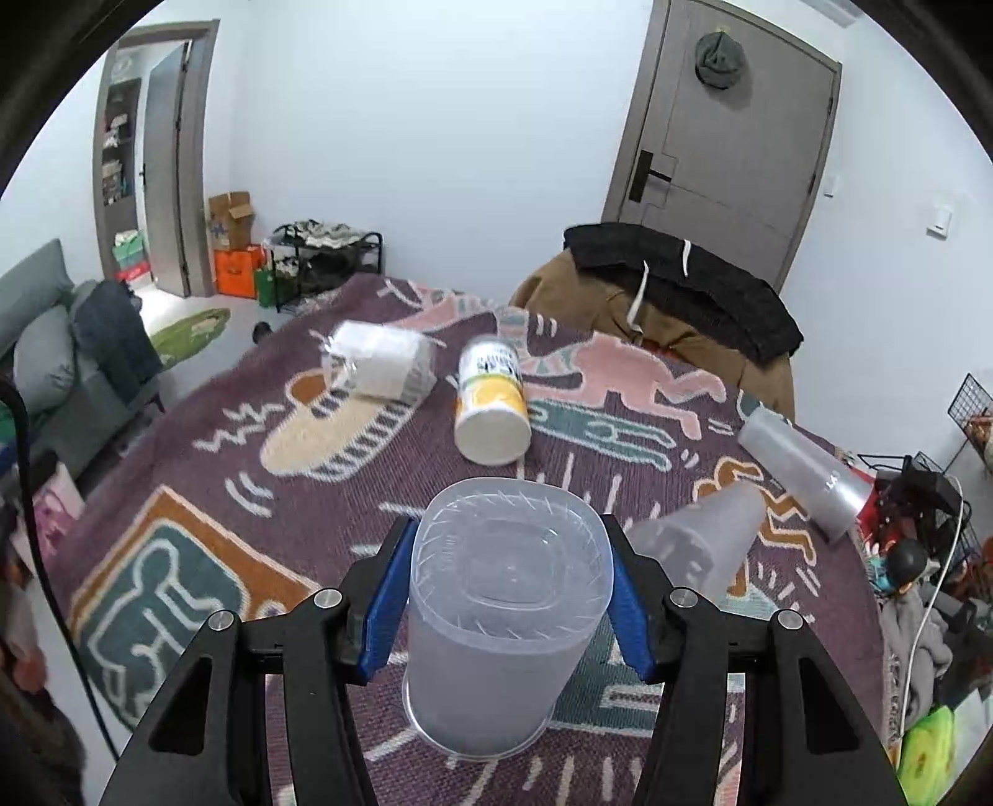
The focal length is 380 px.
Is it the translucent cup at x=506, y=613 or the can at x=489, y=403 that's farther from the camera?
the can
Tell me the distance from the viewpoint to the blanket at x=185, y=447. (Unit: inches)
10.4 in
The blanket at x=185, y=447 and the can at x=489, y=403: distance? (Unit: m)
0.288 m
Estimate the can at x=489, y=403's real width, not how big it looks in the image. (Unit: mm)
59 mm
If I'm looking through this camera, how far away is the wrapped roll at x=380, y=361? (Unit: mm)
341 mm
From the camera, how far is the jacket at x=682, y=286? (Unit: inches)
24.2 in
